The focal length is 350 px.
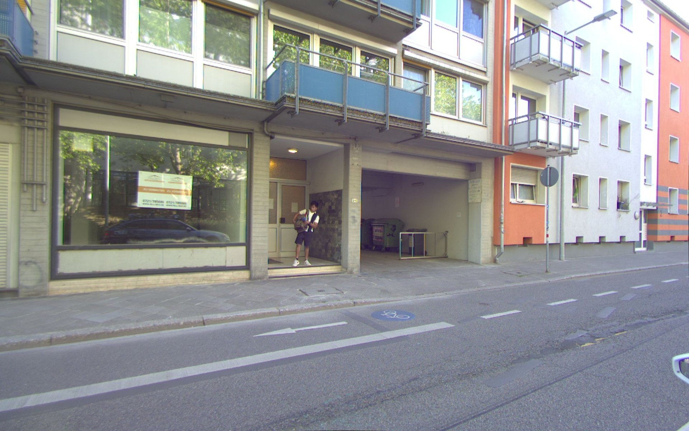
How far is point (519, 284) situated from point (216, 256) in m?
7.25

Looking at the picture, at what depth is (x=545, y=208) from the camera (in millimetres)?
13794

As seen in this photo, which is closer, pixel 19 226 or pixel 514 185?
pixel 19 226

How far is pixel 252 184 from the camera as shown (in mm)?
8132

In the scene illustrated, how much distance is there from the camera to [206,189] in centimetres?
1329

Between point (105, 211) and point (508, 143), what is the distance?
18621 millimetres

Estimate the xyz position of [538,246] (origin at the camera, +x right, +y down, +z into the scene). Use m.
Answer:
(7.52, 1.07, 13.89)

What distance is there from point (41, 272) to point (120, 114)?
3.11m

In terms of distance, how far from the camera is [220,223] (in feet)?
35.8

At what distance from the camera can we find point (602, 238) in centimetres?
1611

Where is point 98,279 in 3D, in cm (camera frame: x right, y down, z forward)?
(-478, 114, 681)

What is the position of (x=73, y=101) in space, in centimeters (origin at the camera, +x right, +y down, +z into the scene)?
(-505, -206, 650)

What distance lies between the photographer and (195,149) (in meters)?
8.33

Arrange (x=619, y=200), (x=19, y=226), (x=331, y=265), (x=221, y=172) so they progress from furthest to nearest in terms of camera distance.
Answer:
(x=619, y=200) → (x=221, y=172) → (x=331, y=265) → (x=19, y=226)

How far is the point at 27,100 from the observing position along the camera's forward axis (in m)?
6.11

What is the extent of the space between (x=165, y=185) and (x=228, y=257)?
6.47ft

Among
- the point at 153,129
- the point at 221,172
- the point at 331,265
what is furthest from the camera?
the point at 221,172

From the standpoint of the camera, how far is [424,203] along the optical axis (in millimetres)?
14669

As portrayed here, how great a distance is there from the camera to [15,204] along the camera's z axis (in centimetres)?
610

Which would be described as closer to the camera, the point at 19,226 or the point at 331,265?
the point at 19,226

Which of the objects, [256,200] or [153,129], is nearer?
[153,129]

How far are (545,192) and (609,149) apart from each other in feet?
17.6

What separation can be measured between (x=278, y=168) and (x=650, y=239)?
66.4 feet
